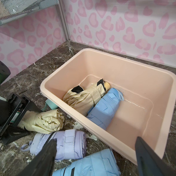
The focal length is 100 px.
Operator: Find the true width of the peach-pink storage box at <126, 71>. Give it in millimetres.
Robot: 289
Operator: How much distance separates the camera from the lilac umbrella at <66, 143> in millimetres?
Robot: 264
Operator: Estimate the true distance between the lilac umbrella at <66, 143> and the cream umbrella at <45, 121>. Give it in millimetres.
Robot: 86
